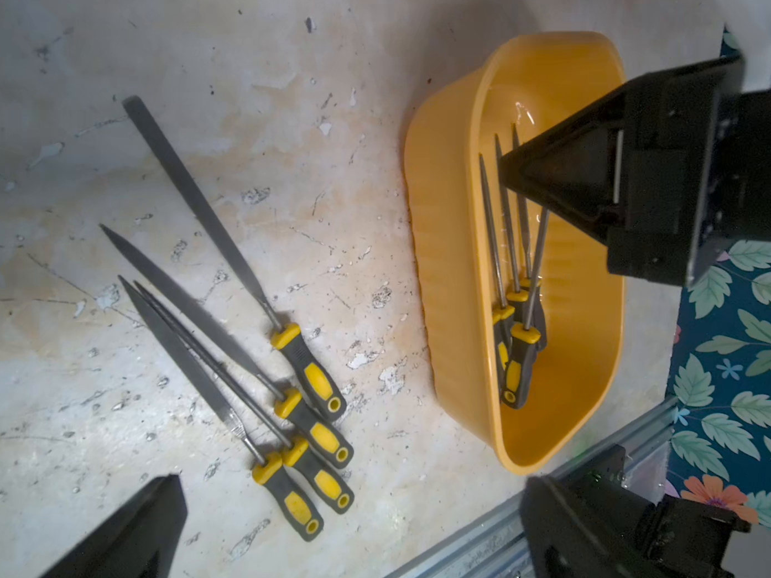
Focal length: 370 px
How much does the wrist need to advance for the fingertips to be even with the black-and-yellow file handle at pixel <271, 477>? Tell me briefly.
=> The black-and-yellow file handle at pixel <271, 477> is 7.4 cm ahead.
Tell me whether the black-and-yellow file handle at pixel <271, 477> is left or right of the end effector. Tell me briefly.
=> Left, that's it.
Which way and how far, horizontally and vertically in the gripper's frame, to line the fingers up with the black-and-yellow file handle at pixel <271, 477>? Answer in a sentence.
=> It's 4.9 cm left and 9.1 cm down in the gripper's frame.
